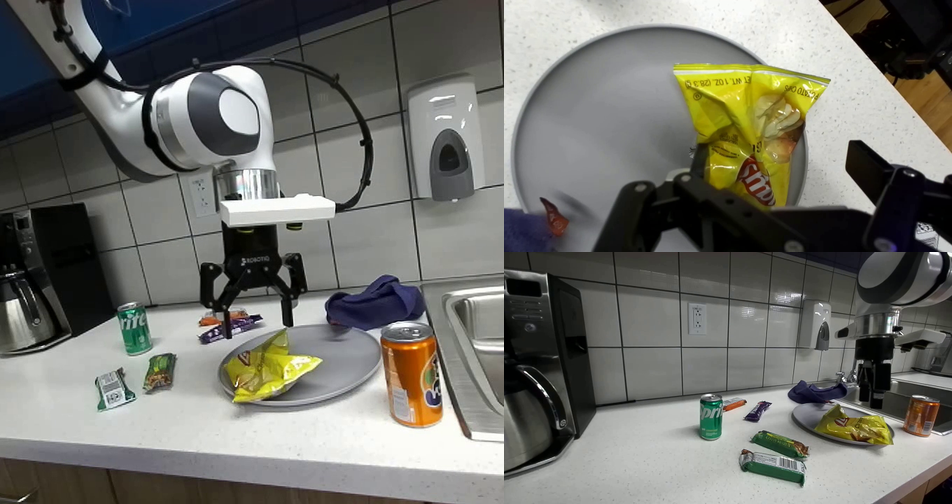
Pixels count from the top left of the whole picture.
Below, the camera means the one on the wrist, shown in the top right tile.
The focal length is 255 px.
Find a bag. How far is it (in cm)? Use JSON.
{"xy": [749, 115], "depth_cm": 20.3}
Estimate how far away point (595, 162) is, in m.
0.238
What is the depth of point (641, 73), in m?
0.222
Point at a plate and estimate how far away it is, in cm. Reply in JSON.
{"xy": [609, 105], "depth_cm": 22.6}
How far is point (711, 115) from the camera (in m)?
0.194
